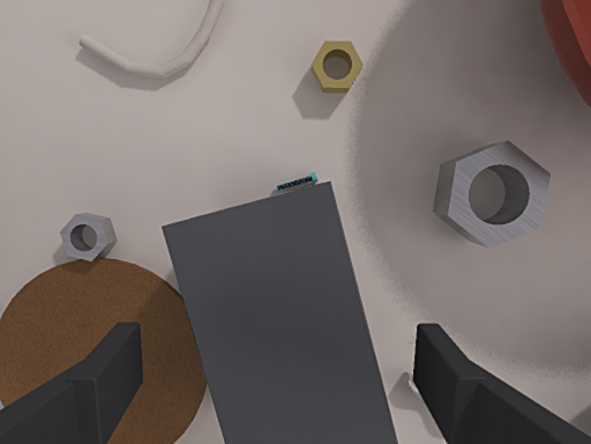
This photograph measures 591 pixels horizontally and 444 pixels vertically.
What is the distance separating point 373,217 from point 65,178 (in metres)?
0.145

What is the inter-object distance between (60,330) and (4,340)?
0.092ft

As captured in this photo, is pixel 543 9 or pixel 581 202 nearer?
pixel 543 9

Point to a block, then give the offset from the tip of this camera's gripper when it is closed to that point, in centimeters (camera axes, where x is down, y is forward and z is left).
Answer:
(281, 322), offset (-1.7, -2.4, -0.1)

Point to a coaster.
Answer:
[81,318]

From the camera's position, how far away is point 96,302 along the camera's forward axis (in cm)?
19.2

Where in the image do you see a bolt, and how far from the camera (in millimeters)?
(298, 182), 186 millimeters

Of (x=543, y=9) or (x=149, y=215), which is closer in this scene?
(x=543, y=9)

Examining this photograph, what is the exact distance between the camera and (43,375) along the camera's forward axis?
7.72 inches

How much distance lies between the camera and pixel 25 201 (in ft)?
0.634

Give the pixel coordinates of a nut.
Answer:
(77, 241)

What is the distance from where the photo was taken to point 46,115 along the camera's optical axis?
189mm

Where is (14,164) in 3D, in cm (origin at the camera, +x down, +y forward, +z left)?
(-2.7, 19.2, 13.1)

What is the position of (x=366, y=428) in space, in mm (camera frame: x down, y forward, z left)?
(62, 124, -21)

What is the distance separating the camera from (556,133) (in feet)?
0.607

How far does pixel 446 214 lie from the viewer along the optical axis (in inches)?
6.73

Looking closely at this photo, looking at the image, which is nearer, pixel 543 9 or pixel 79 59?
pixel 543 9

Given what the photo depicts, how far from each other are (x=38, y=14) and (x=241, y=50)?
0.093 meters

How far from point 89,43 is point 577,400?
0.278 metres

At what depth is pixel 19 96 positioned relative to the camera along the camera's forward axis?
0.189 m

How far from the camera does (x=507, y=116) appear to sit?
7.28 inches
